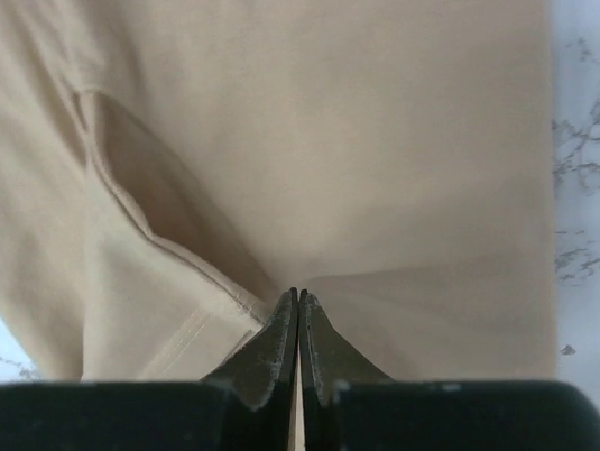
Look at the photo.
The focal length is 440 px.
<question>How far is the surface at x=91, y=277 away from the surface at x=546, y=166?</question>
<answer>I'd say 162 mm.</answer>
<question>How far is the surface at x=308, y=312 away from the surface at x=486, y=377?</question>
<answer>I'd say 88 mm.</answer>
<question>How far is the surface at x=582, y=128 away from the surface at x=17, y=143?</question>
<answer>I'd say 187 mm.</answer>
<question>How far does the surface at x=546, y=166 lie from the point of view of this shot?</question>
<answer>128 mm or so.</answer>
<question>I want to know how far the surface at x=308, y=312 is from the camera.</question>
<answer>Approximately 122 mm.</answer>
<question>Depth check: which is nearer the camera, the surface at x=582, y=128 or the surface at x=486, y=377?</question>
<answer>the surface at x=582, y=128</answer>
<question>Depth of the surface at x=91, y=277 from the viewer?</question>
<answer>The depth is 168 mm.</answer>
